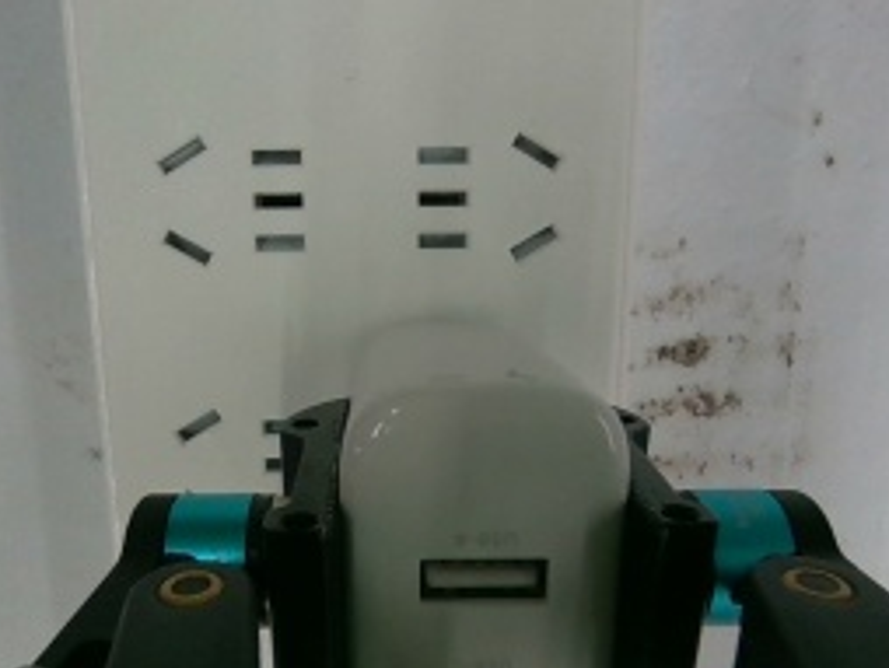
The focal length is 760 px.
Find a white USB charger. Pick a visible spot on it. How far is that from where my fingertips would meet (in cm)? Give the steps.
Where the fingertips would meet: at (437, 463), depth ≈ 11.2 cm
White USB charger: at (484, 606), depth ≈ 8.1 cm
Ahead = object depth - fingertip depth = 8.1 - 11.2 = -3.1 cm
Right of the fingertips ≈ 0.3 cm
Down from the fingertips ≈ 1.3 cm
Total distance = √(ahead² + right² + down²) = √((-3.1)² + 0.3² + 1.3²) = 3.4 cm
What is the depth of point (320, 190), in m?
0.117
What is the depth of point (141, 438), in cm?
12.4
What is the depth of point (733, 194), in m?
0.146
